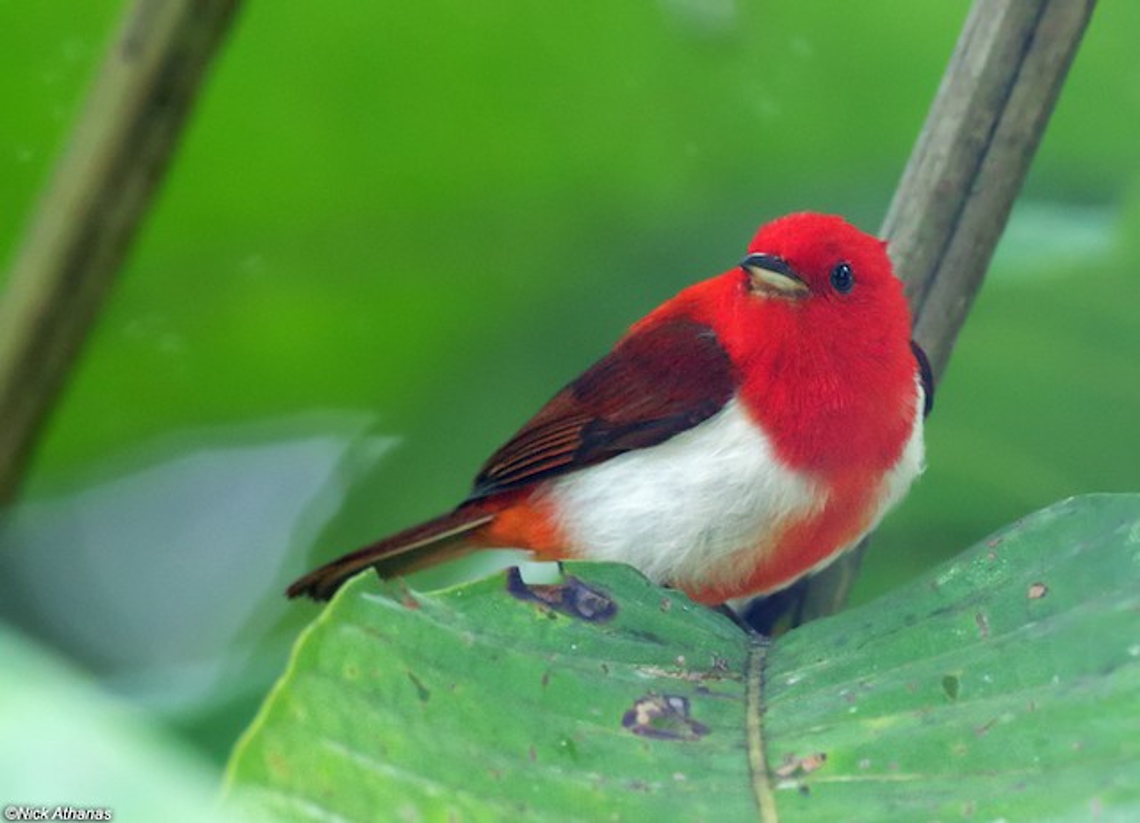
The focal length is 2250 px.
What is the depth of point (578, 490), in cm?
36.1
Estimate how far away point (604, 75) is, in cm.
35.7
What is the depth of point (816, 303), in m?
0.362
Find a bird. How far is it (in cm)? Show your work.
Location: (709, 431)
Opposite edges: (287, 592), (907, 335)
Size in the image = √((907 - 287)² + (592 - 335)²) = 671 px
Actual size ≈ 10.5 cm
Distance = focal length × actual size / size in the image = 2250 × 10.5 / 671 = 35.2 cm
